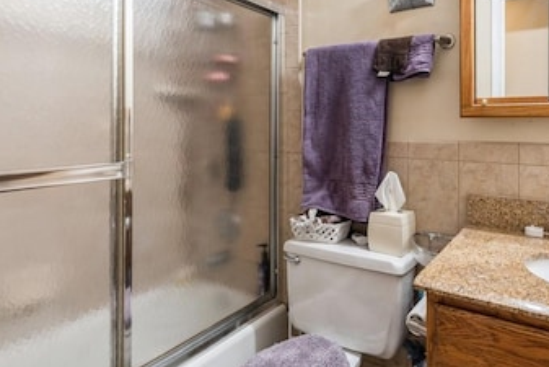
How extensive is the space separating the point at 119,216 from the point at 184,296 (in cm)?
41

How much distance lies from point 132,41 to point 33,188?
1.59 ft

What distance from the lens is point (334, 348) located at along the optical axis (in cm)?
131

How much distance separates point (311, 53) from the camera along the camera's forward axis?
58.7 inches

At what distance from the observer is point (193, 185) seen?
1.51 m

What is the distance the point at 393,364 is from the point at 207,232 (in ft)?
2.81

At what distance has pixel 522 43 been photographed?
103 cm

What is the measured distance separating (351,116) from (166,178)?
0.68 m

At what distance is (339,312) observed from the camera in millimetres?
1394

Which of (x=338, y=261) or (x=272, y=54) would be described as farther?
(x=272, y=54)

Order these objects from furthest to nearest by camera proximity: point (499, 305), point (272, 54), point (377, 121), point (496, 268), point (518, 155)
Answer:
1. point (272, 54)
2. point (377, 121)
3. point (518, 155)
4. point (496, 268)
5. point (499, 305)

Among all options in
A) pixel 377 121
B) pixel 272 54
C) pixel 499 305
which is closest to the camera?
pixel 499 305

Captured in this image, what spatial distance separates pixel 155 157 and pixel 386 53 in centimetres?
86

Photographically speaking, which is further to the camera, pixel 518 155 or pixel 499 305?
pixel 518 155

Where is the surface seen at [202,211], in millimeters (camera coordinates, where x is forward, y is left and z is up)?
(1562, 244, -89)

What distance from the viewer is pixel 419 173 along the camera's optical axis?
4.45 ft

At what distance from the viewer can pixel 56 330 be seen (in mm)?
1277

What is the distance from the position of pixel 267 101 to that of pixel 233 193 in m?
0.42

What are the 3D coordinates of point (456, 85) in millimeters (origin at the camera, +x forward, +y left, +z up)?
(1217, -636, 339)

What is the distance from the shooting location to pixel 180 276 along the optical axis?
1.53 m

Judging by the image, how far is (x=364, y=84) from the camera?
1363 mm

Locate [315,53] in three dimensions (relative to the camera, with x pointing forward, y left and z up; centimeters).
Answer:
(148, -17, 52)
